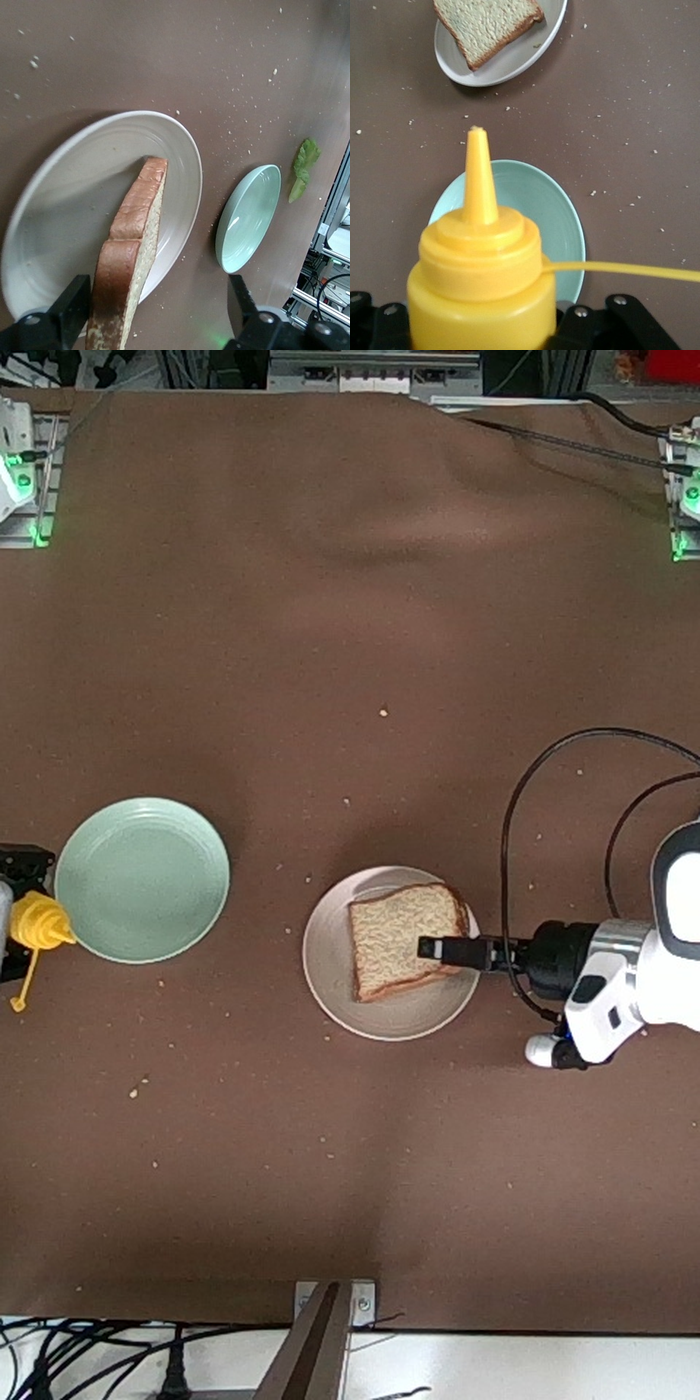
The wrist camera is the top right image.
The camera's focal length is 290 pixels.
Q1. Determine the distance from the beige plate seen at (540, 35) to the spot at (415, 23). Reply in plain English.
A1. Roughly 0.252 metres in a straight line.

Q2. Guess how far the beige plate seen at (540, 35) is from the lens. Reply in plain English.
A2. Close to 0.362 metres.

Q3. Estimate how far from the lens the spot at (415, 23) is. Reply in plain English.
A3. 0.486 metres, roughly.

